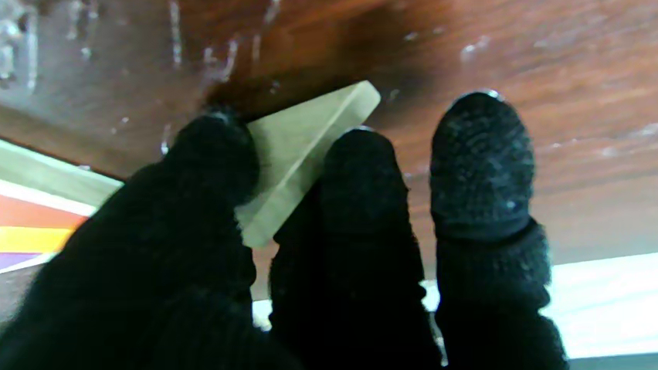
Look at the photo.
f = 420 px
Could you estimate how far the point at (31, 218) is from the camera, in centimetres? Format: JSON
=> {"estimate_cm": 14.3}
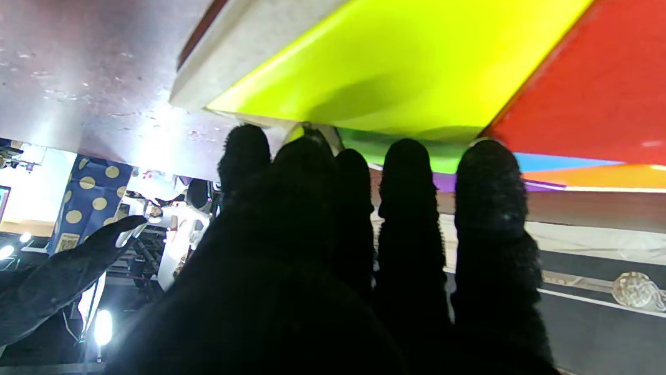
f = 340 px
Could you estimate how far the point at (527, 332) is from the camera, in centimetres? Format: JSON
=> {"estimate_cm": 9.8}
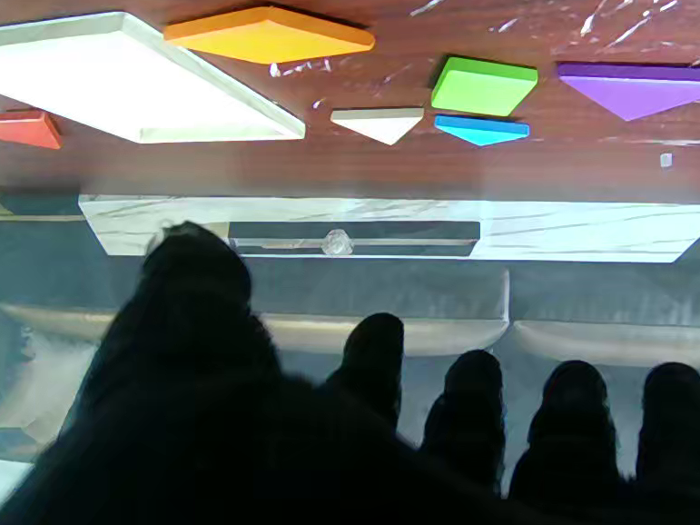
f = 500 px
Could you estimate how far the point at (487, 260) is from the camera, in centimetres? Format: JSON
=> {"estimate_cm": 65.4}
